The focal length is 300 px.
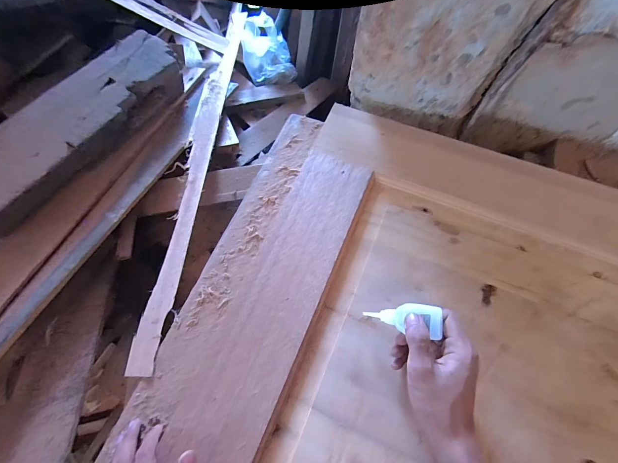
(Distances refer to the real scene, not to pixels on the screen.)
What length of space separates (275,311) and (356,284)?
0.365 feet

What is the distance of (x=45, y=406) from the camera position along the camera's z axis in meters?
0.425

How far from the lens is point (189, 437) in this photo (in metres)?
0.322

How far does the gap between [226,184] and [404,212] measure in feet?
1.137

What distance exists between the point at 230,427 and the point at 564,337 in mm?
407

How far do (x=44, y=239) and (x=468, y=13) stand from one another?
69.5 centimetres

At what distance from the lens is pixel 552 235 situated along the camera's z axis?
418 mm

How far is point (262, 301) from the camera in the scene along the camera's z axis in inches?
14.89

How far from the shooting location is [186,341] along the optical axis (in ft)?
1.291

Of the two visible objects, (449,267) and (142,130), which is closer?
(449,267)

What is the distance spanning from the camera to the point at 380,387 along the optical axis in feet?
1.145

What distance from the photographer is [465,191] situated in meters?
0.447

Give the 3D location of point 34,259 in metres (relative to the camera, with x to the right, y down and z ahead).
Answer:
(-0.438, 0.045, 0.465)

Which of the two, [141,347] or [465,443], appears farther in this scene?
[141,347]

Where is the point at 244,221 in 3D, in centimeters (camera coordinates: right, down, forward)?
(-10.0, -1.5, 45.8)

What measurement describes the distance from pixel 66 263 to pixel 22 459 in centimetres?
27.1

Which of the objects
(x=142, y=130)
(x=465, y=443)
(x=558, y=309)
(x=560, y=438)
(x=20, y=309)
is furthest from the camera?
(x=142, y=130)

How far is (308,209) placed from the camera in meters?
0.427

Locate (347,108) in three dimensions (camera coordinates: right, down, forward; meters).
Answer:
(0.063, -0.205, 0.498)

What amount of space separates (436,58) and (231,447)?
559 mm

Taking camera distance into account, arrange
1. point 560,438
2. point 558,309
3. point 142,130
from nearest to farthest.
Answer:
point 560,438
point 558,309
point 142,130

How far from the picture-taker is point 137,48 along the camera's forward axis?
1.939 feet
